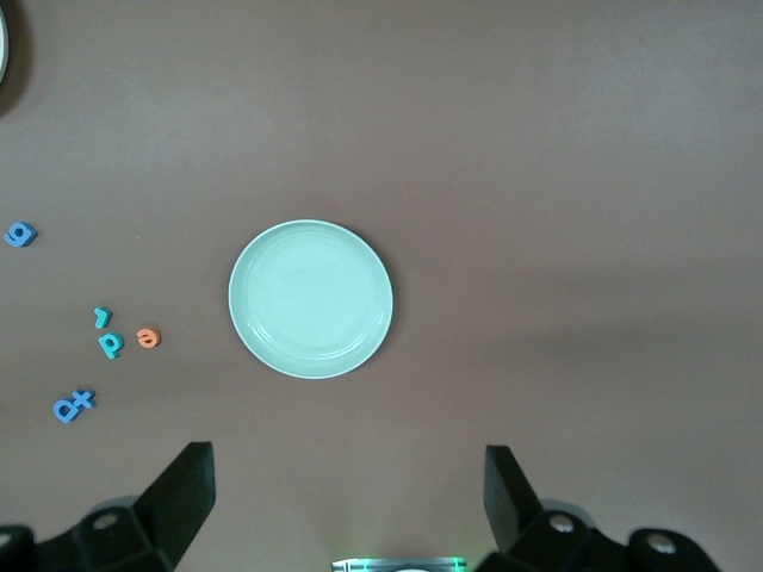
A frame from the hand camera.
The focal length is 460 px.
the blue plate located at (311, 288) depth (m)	0.574
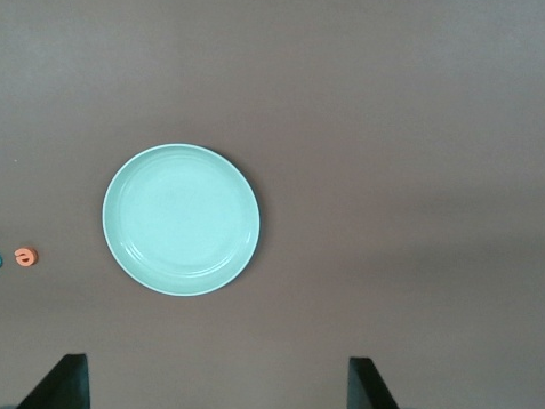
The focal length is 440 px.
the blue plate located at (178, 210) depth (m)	0.575
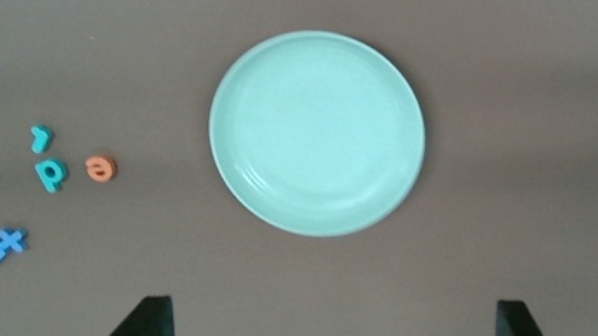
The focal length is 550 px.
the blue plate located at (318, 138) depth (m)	0.531
